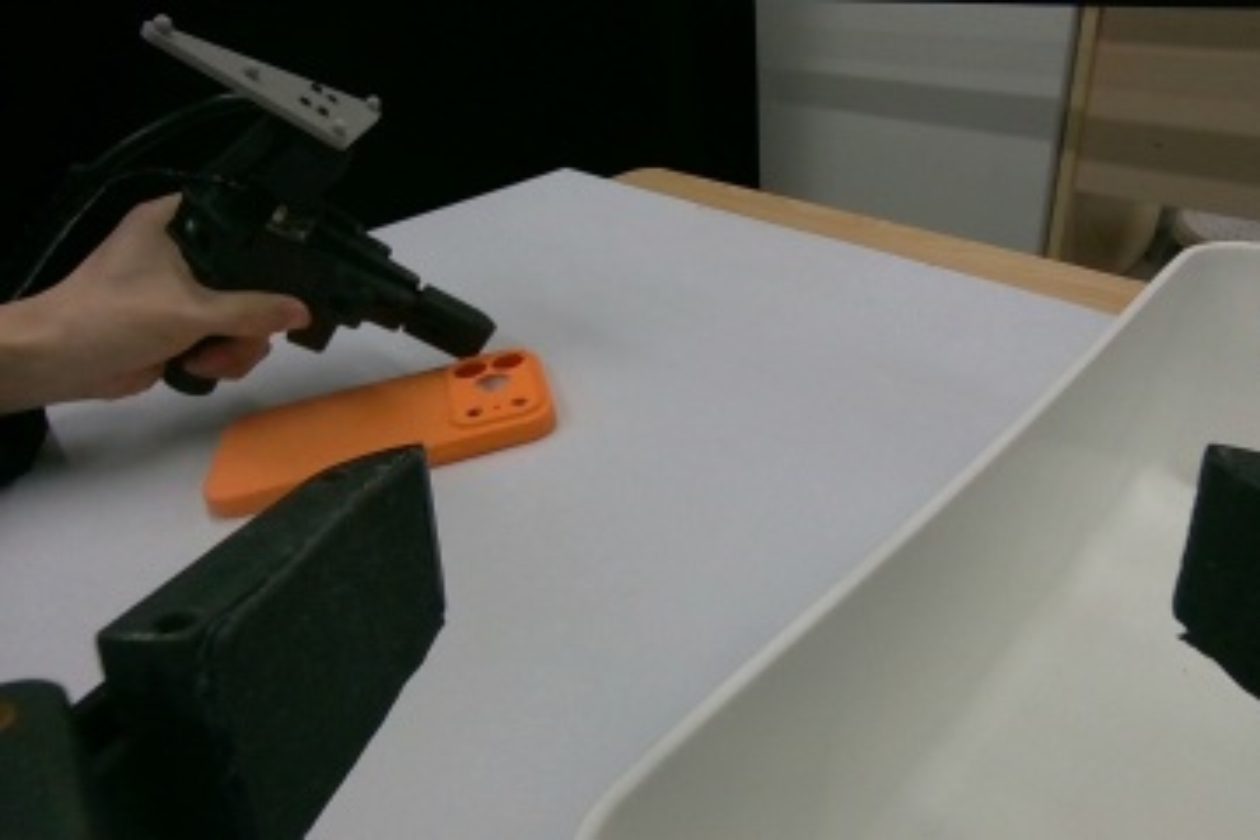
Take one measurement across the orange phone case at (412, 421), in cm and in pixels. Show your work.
True size ≈ 14.8 cm
Edges: (210, 474), (545, 387)
Apparent size = sqrt((545 - 210)^2 + (474 - 387)^2) = 346 px
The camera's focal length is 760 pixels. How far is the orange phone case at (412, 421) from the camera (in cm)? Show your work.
Distance = focal length * true size / apparent size = 760 * 14.8 / 346 = 32.5 cm
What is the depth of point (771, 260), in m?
0.504
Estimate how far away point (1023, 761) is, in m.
0.204
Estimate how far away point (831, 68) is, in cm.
154.5
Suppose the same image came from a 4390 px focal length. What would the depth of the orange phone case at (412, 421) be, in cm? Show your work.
Distance = focal length * true size / apparent size = 4390 * 14.8 / 346 = 187.8 cm
